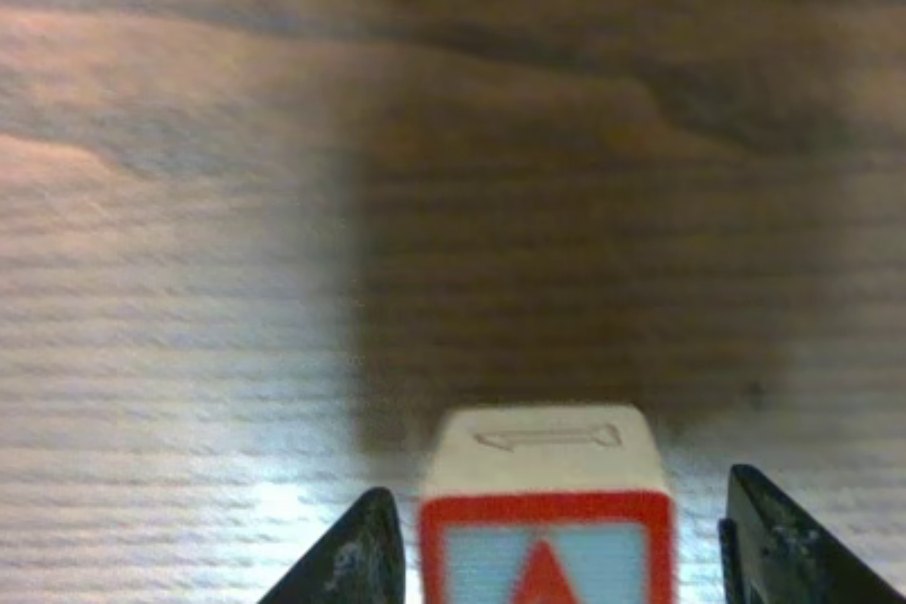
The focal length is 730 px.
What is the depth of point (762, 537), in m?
0.078
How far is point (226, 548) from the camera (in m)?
0.114
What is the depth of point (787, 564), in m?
0.071
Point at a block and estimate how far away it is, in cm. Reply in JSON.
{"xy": [546, 508], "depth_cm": 8.1}
